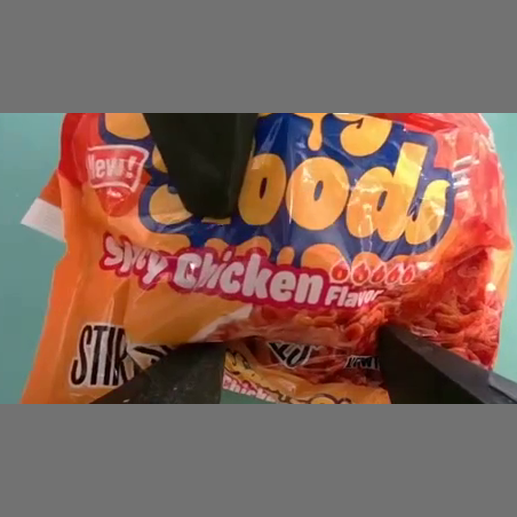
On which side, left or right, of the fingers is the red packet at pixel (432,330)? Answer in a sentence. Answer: Horizontally, the red packet at pixel (432,330) is offset from the gripper to the right.
